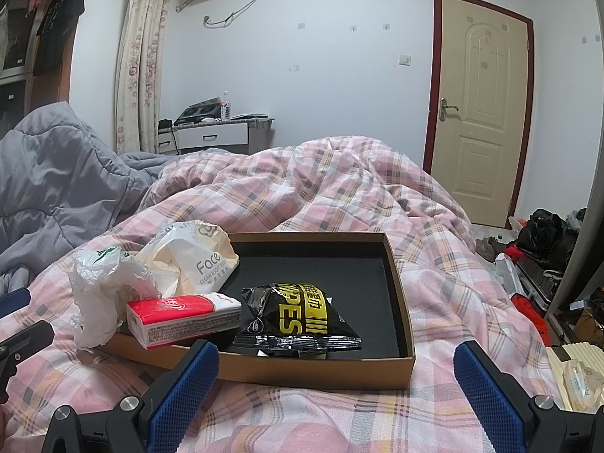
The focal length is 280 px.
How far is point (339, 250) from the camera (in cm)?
38.1
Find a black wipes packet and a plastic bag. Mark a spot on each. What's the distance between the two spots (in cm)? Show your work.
Black wipes packet: at (294, 316), depth: about 18.1 cm
Plastic bag: at (109, 279), depth: about 16.1 cm
Difference across the image: about 14.4 cm
Depth difference = 18.1 - 16.1 = 2.0 cm
Straight-line distance = sqrt(difference across the image^2 + depth difference^2) = sqrt(14.4^2 + 2.0^2) = 14.5 cm
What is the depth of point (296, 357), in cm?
18.5
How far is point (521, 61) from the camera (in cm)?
147.0
